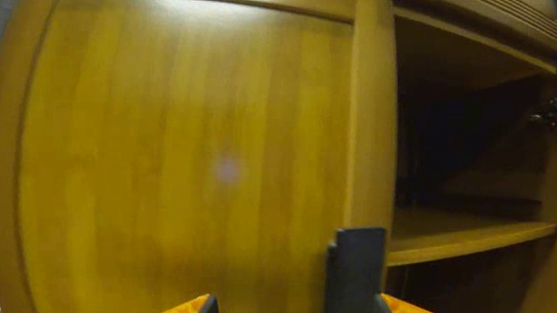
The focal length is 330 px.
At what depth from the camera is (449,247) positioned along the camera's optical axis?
0.733 ft

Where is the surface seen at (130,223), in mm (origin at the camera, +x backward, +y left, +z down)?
(-168, 83, 43)

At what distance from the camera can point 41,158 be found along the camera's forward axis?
154 mm

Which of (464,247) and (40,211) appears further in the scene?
(464,247)

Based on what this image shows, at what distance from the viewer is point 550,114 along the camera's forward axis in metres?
0.293

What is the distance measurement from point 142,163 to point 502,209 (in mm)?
432

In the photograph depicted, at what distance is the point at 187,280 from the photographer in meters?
0.175

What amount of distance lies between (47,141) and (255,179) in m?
0.126

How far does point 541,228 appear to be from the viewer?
0.264m

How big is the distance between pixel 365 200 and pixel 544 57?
1.006 feet

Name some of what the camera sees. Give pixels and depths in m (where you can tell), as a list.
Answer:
- shelf (464,230)
- dark upright handle (351,308): 0.174 m

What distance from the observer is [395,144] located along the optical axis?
0.210m

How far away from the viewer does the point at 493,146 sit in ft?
1.296

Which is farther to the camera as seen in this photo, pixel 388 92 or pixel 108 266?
pixel 388 92

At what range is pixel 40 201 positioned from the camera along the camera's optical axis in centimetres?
15.3

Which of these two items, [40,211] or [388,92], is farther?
[388,92]

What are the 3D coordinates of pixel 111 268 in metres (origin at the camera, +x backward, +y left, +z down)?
(-0.164, 0.098, 0.074)

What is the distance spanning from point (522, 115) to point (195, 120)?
15.83 inches
